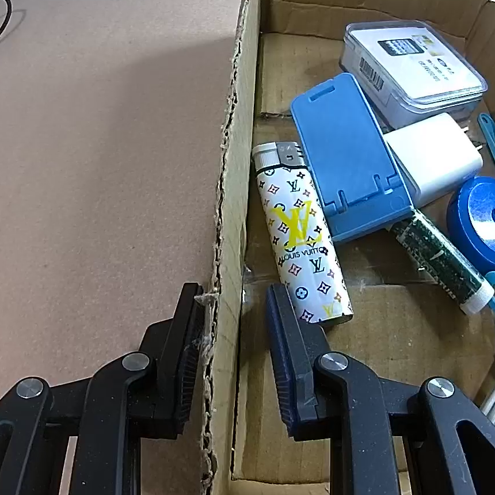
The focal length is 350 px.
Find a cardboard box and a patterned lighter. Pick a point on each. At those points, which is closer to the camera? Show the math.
Cardboard box: pixel (266, 489), depth ~ 9.3 cm
Patterned lighter: pixel (301, 240), depth ~ 13.0 cm
Compare the depths: 9.3 < 13.0
Closer: cardboard box
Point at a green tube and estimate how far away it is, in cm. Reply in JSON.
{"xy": [422, 240], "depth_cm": 12.7}
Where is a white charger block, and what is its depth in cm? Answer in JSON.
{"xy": [435, 154], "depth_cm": 14.0}
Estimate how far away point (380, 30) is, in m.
0.178
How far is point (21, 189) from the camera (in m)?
0.158
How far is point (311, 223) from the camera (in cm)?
13.3
